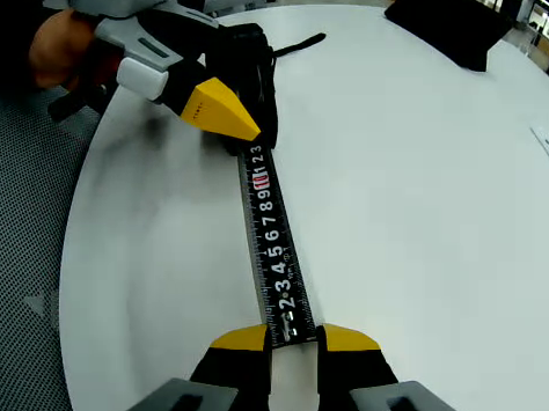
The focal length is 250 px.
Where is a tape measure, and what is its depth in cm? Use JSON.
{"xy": [282, 288], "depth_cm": 11.4}
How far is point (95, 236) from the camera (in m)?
0.155
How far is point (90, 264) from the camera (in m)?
0.143
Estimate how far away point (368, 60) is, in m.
0.264
